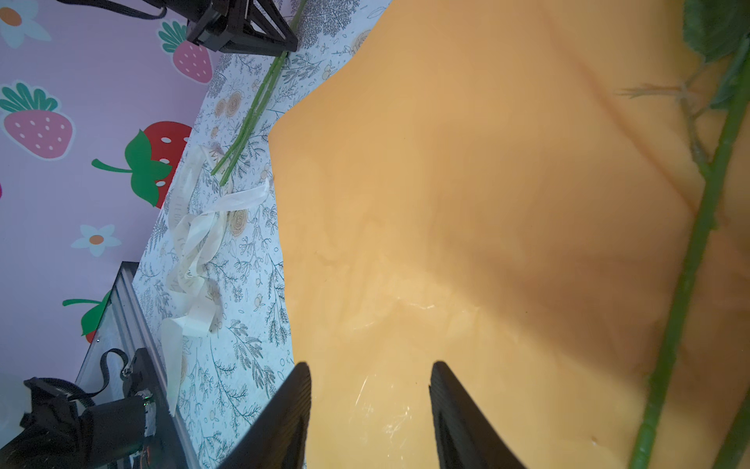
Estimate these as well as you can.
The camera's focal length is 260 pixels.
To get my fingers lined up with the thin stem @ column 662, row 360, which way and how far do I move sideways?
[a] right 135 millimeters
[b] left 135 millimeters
a

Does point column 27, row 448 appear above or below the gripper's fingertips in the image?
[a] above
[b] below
b

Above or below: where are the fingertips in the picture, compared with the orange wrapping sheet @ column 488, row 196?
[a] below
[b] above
a

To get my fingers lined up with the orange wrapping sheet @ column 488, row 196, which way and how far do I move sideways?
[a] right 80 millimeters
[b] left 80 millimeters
a

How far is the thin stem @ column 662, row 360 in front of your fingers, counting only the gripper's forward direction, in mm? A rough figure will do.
19 millimeters

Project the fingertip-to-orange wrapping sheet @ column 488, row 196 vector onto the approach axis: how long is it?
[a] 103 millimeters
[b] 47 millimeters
a

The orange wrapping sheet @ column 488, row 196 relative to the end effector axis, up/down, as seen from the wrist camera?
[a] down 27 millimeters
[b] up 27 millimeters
b

